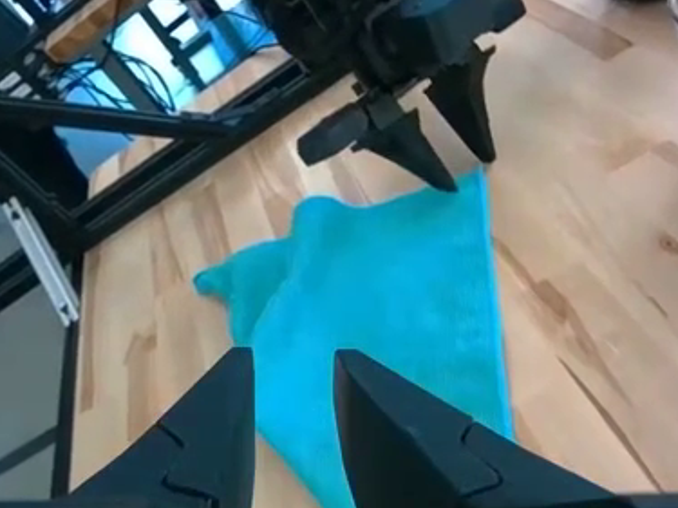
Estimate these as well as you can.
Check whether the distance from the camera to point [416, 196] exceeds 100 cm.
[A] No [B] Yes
A
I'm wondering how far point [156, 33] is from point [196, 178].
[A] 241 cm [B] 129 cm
A
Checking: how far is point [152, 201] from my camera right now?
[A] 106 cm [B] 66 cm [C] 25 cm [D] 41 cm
B
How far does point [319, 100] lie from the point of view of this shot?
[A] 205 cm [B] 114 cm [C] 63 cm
C
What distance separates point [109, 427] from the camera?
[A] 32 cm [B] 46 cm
B
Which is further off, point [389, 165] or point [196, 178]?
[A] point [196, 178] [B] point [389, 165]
A
